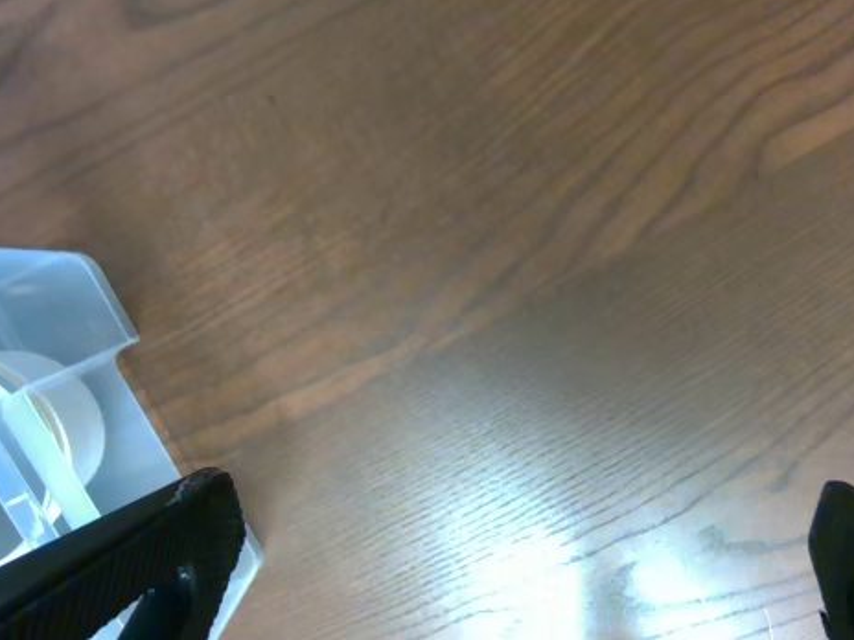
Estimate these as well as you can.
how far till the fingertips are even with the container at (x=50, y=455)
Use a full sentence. Projected onto the approach axis, the distance from the fingertips to the container comes to 146 mm.
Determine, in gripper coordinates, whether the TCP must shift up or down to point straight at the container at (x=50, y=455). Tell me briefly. It's down in the gripper's frame.
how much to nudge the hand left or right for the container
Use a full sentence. Relative to the jaws, the side-to-side position of the container is 216 mm left.
